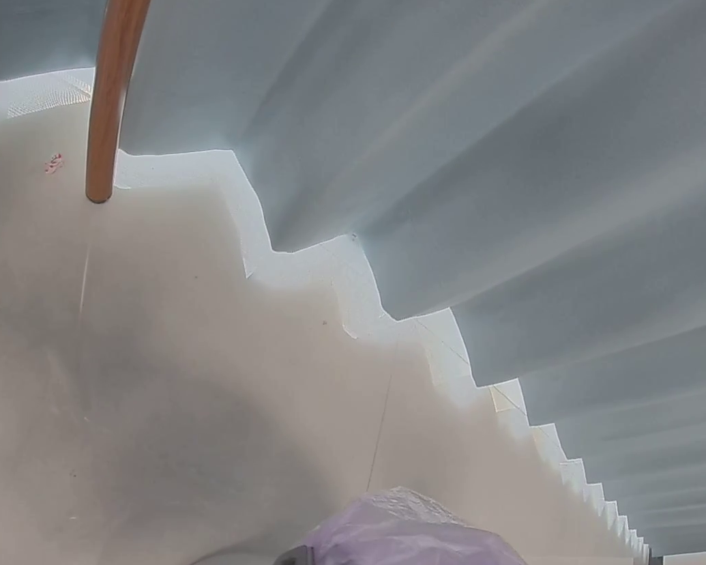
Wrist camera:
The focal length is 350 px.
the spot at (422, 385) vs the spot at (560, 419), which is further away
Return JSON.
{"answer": "spot at (560, 419)"}

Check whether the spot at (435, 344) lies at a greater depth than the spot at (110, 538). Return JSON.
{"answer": true}

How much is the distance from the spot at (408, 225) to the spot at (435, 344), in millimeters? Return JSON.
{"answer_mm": 230}

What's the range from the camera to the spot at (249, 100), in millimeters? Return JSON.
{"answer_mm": 375}

